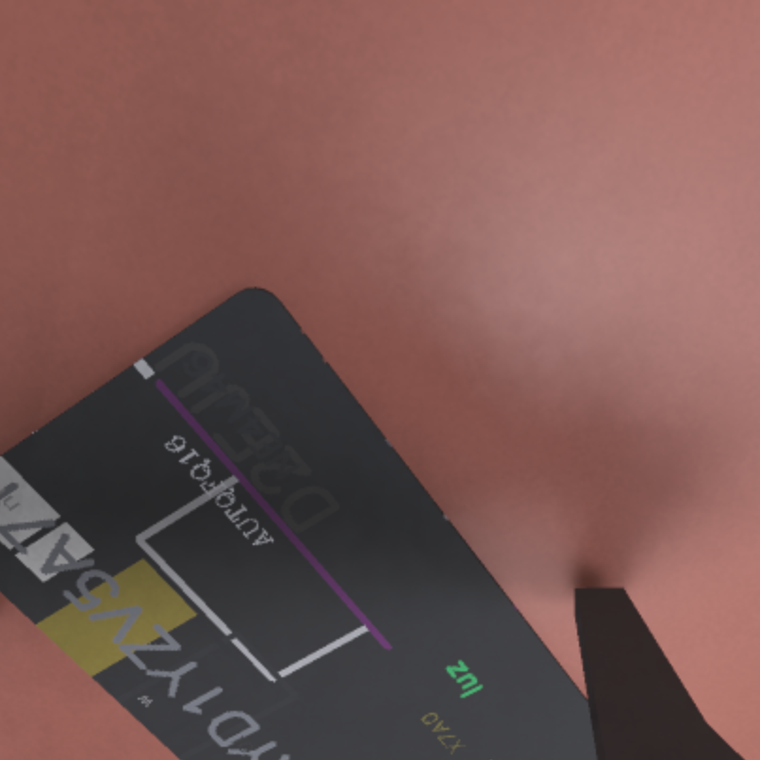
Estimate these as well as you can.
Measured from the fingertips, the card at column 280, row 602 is 0.1cm away.
